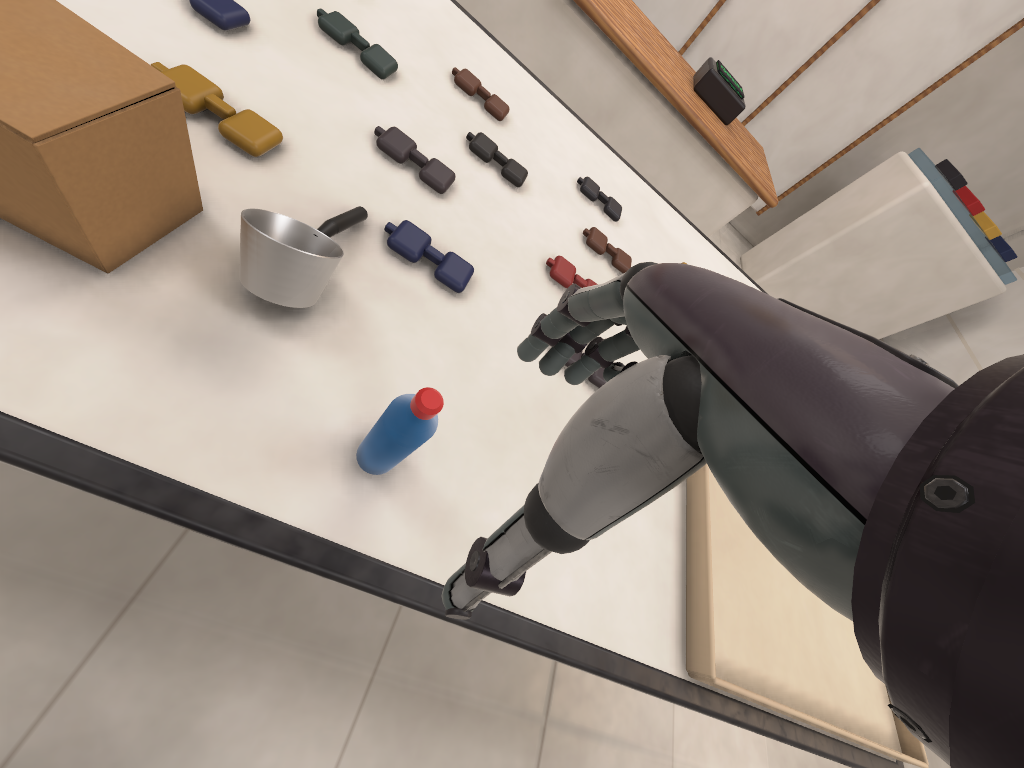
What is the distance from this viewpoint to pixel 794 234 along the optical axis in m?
3.457

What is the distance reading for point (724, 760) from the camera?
1464mm

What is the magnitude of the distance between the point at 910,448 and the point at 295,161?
765 mm

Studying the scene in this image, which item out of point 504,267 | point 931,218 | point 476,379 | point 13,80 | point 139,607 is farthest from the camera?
point 931,218

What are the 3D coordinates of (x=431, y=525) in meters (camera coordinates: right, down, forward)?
(-0.106, 0.186, 0.476)

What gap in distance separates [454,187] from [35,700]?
1324 millimetres

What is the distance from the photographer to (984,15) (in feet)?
8.424

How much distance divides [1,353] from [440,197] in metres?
0.619

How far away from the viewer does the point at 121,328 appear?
39.0cm

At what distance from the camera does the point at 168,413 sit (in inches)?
15.08

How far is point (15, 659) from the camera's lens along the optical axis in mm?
724

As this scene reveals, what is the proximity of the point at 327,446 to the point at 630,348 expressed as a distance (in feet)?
1.308

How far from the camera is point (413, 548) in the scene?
455mm

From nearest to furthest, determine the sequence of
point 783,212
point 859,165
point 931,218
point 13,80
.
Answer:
point 13,80 < point 931,218 < point 859,165 < point 783,212

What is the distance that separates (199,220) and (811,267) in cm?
430.7

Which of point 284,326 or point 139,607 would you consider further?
point 139,607

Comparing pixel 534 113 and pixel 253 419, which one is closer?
pixel 253 419

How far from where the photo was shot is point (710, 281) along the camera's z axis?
9.2cm

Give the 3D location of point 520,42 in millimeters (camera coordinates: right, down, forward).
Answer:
(51, -2056, 2186)

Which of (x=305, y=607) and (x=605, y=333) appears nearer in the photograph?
(x=605, y=333)

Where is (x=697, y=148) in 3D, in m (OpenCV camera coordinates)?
(1.202, -1.525, 2.352)

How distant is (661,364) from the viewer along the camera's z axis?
8.3cm

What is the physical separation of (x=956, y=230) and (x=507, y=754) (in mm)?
4475
